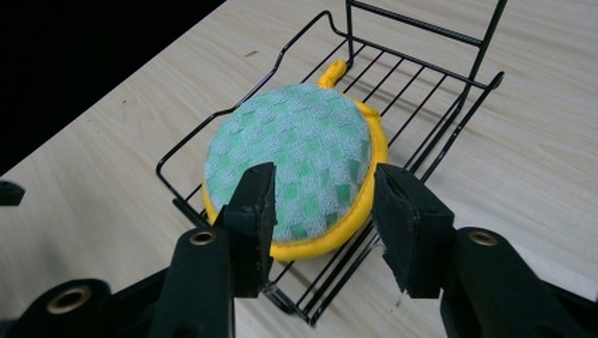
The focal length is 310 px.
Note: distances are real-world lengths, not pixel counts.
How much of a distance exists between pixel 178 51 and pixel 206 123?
133 mm

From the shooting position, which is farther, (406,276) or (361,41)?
(361,41)

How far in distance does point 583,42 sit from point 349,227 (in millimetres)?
259

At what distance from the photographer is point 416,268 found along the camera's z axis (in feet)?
0.239

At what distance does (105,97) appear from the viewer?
353 mm

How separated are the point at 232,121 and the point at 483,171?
17.7 centimetres

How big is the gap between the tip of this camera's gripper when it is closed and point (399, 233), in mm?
39

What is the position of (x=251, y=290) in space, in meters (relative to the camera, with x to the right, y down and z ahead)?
(-0.012, 0.031, 0.077)

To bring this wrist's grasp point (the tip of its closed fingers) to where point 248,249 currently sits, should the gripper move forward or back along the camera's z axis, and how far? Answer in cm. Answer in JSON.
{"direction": "back", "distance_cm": 3.8}

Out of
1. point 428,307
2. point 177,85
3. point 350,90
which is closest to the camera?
point 428,307

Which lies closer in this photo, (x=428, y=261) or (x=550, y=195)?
(x=428, y=261)

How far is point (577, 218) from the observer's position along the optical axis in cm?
18.8

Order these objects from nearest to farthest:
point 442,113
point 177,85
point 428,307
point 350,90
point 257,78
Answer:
point 428,307 < point 442,113 < point 350,90 < point 257,78 < point 177,85

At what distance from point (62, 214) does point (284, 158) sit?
24.0 centimetres

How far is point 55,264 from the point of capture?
0.841ft

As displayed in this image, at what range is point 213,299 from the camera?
52 mm

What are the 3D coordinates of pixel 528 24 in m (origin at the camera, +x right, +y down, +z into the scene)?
(0.204, -0.128, 0.270)

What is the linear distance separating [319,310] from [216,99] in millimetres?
222

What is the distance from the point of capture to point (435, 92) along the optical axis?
0.839 feet

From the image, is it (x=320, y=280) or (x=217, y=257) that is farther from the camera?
(x=320, y=280)

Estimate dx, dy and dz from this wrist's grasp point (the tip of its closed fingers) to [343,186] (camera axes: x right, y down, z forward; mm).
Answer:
(15, 3, 48)

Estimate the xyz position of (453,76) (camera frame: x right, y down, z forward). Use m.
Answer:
(0.111, -0.066, 0.219)

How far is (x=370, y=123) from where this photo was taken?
19.0 centimetres

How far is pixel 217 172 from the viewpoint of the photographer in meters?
0.181

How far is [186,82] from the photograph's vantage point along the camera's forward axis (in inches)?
13.11

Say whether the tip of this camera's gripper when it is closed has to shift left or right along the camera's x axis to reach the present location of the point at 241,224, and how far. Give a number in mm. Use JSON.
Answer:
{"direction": "left", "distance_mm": 22}

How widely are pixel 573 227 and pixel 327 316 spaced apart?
160mm
